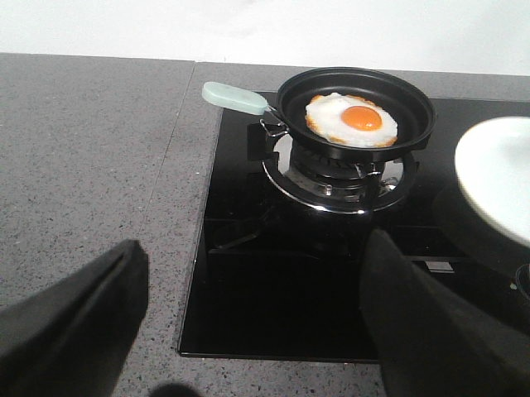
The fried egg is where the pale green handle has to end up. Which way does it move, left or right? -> right
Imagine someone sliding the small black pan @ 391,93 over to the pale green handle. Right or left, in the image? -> left
